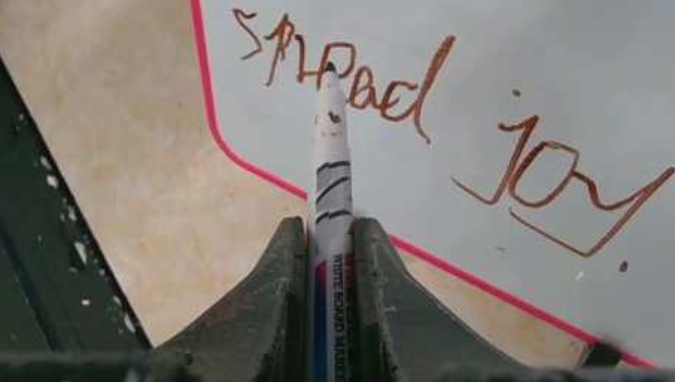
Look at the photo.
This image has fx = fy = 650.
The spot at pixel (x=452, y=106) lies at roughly 28 cm from the camera.
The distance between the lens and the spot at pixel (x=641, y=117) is 23 cm.
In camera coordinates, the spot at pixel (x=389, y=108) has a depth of 30 cm.
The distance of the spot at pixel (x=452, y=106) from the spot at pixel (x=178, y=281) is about 24 cm.
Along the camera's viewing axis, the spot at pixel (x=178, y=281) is 44 cm out.
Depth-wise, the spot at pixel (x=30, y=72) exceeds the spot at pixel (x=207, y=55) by 16 cm.
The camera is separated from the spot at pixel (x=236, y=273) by 42 cm.
